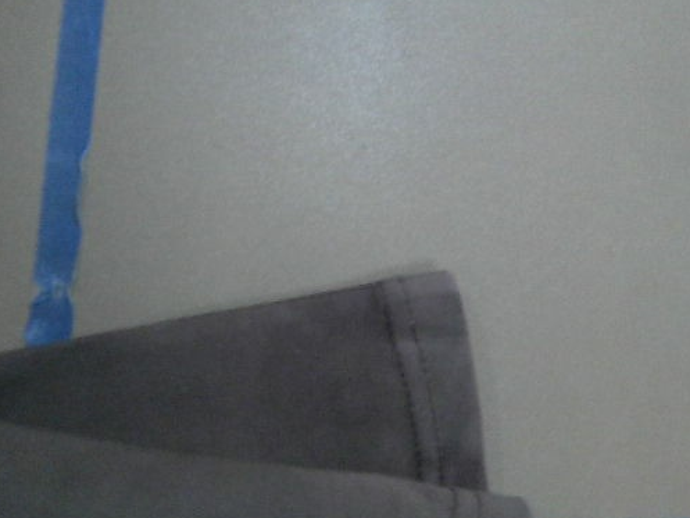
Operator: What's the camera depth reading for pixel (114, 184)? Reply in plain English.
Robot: Close to 162 mm.
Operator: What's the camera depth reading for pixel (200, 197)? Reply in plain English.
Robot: Close to 169 mm.
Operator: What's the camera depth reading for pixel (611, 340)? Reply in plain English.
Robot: Close to 203 mm.
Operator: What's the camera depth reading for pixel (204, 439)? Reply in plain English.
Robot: Close to 157 mm.
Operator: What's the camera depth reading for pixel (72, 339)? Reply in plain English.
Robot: Close to 153 mm.
